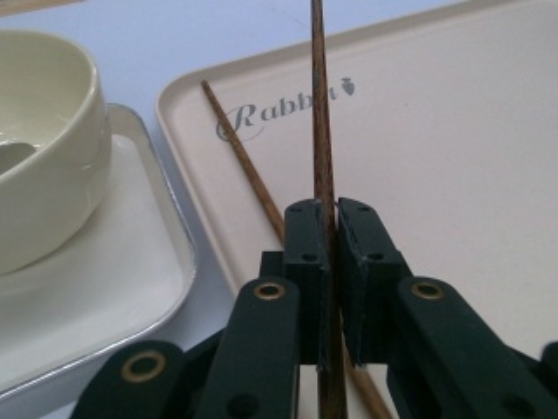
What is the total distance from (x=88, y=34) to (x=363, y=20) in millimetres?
227

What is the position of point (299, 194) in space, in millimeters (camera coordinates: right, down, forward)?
(10, -8, 196)

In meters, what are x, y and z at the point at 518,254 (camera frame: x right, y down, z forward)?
(0.111, 0.021, 0.172)

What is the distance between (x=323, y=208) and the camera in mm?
105

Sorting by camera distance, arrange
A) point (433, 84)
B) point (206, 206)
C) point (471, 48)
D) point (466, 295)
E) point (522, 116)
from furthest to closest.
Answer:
point (471, 48)
point (433, 84)
point (522, 116)
point (206, 206)
point (466, 295)

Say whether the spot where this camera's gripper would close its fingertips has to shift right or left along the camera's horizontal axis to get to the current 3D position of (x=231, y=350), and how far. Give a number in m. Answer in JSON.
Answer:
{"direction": "left", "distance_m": 0.020}

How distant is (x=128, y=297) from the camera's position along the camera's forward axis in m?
0.163

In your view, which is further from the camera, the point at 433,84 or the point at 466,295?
the point at 433,84

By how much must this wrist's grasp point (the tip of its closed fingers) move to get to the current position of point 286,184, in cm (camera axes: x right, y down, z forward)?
(-0.9, -2.0, 8.8)

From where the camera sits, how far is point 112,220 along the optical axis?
0.188 meters

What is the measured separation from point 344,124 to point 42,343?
187 millimetres

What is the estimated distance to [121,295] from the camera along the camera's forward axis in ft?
0.537

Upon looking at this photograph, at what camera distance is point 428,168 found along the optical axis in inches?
8.11

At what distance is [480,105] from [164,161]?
7.87 inches

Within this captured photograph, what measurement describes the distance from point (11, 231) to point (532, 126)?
0.891 ft

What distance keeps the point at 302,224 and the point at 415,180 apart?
12.9cm

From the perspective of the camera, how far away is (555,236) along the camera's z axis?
0.582ft

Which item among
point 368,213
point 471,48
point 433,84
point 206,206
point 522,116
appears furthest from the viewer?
point 471,48

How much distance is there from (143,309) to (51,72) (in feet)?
0.398

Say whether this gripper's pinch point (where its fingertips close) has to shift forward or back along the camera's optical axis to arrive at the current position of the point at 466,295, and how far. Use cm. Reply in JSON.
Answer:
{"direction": "forward", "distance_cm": 4.8}

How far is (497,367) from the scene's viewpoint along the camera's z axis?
0.051m

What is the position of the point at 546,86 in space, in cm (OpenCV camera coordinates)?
(18.2, -8.4, 25.1)

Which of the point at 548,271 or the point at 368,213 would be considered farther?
the point at 548,271

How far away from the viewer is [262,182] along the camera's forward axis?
0.646ft

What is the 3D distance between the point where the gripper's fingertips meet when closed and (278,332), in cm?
5.6

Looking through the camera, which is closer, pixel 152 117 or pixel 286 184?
pixel 286 184

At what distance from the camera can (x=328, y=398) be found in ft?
0.257
